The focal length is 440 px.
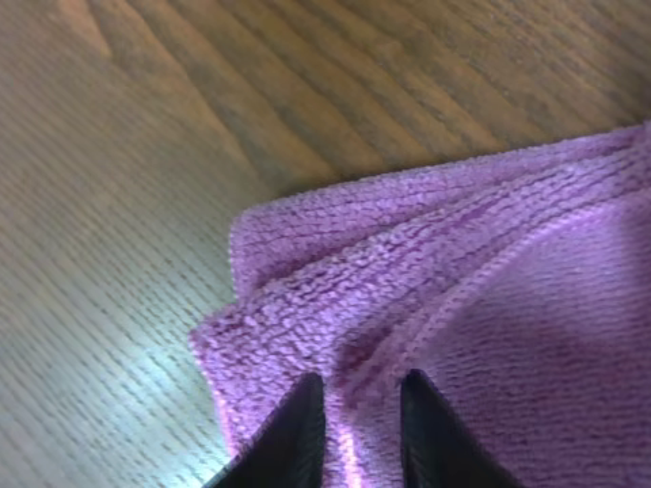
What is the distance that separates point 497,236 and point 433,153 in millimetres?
47

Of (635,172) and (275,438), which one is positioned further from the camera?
(635,172)

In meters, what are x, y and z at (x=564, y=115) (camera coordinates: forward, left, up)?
(0.145, -0.082, 0.044)

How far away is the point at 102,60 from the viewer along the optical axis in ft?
0.585

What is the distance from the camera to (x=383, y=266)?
119mm

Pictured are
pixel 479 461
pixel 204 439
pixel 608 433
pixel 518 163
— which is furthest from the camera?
pixel 204 439

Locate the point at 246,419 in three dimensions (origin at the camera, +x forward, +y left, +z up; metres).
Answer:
(0.122, 0.021, -0.048)

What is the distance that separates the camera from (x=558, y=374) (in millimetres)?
110

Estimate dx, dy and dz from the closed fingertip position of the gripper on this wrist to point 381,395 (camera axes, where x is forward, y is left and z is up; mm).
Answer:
(18, -8, -5)

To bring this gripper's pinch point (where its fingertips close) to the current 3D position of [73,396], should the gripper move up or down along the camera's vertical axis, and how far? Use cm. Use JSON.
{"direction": "down", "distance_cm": 2.2}

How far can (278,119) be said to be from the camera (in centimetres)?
16.3

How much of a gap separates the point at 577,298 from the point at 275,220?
0.284 feet

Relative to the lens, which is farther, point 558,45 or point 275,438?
point 558,45

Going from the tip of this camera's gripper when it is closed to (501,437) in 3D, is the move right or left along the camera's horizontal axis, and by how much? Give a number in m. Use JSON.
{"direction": "right", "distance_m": 0.038}

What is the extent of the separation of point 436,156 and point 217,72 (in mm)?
88

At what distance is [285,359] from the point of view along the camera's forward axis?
0.393 feet

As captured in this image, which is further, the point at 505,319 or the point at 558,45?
the point at 558,45

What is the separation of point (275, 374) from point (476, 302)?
57 millimetres

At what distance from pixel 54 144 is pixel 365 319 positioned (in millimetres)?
144

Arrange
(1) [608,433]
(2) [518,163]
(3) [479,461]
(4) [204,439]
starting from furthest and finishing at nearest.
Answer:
(4) [204,439] > (2) [518,163] > (1) [608,433] > (3) [479,461]

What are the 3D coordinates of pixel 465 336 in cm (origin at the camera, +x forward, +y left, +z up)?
(11.4, -3.7, -2.5)

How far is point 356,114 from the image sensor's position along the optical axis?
0.158 metres

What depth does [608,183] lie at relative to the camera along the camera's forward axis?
0.386 feet

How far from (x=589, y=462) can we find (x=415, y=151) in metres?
0.105

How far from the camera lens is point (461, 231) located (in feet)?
0.389

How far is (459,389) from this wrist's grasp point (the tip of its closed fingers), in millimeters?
33

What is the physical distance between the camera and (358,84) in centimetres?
15.9
